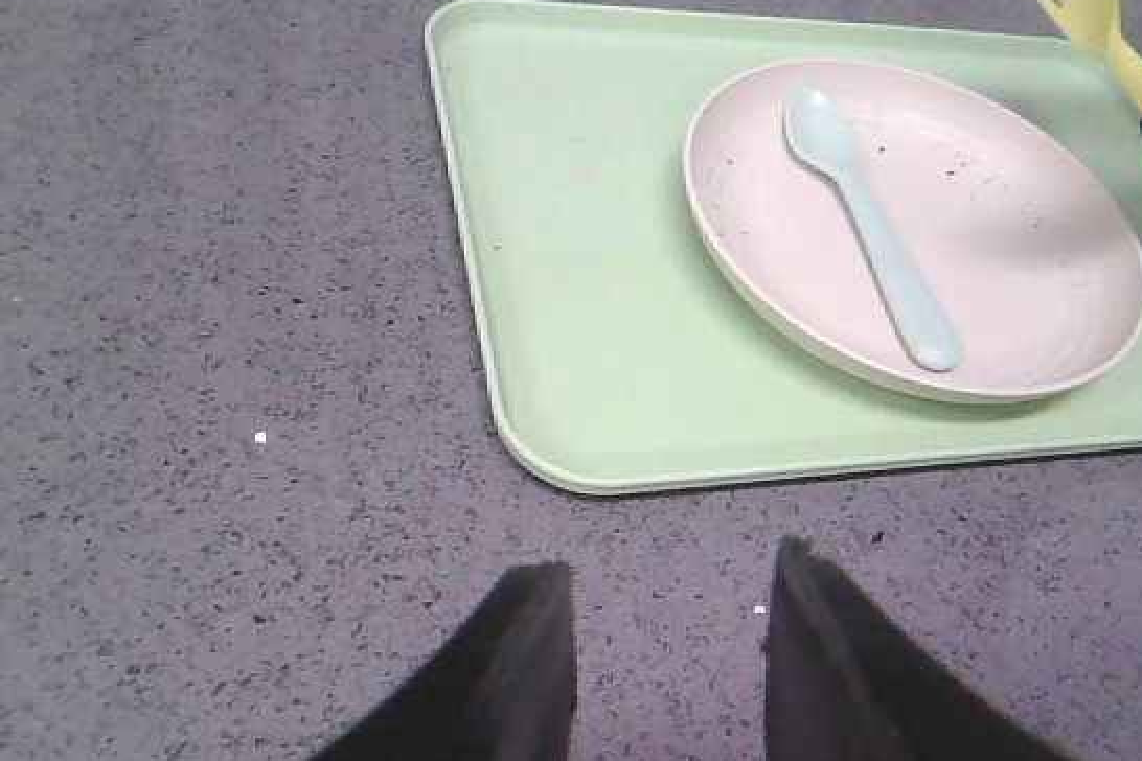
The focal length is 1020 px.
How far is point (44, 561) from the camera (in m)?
0.278
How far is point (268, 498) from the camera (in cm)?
30.4
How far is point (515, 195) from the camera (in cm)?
41.0
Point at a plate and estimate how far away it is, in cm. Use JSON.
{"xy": [1030, 256], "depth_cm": 45.5}
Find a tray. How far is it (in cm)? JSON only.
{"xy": [638, 377], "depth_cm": 36.5}
